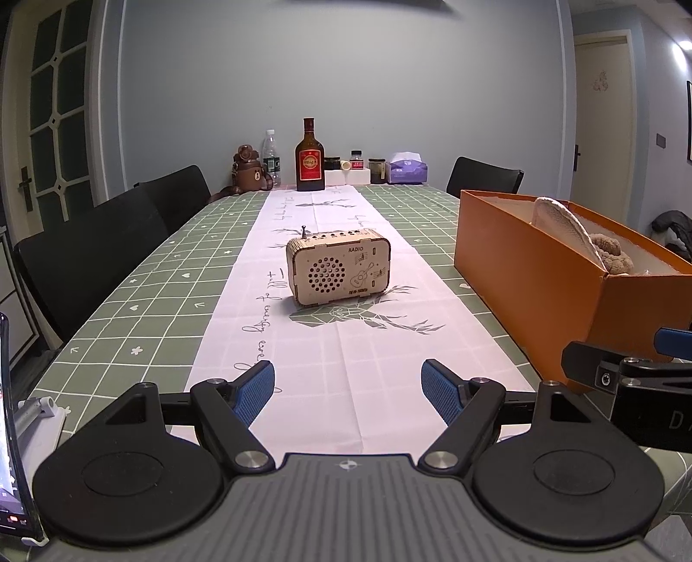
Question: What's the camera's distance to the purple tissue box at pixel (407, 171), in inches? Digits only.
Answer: 45.4

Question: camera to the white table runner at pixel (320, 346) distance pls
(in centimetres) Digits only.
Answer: 30.4

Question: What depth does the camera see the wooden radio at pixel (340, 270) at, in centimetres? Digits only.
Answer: 36.2

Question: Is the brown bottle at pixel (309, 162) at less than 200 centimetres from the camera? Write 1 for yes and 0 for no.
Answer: 1

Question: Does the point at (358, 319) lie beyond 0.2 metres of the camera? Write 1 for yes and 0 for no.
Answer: 1

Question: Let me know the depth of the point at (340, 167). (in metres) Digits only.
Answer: 1.140

